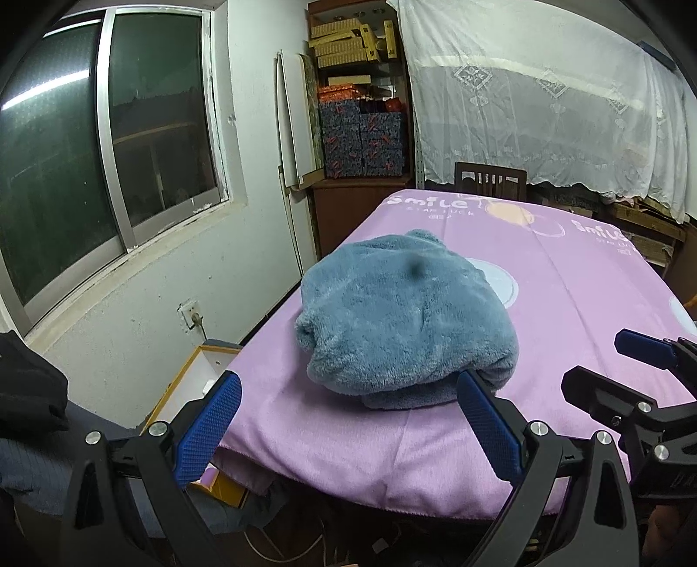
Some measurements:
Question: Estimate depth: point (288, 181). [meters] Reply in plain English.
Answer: The range from the camera to point (288, 181) is 1.403 m.

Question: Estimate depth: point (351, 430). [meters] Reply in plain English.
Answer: The range from the camera to point (351, 430) is 0.210 m.

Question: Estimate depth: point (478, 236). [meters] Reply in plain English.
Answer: The range from the camera to point (478, 236) is 0.541 m.

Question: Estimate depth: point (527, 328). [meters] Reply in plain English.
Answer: The range from the camera to point (527, 328) is 0.292 m.

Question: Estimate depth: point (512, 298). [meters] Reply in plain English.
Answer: The range from the camera to point (512, 298) is 0.348 m.

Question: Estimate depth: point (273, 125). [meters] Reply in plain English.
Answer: The range from the camera to point (273, 125) is 1.200 m.

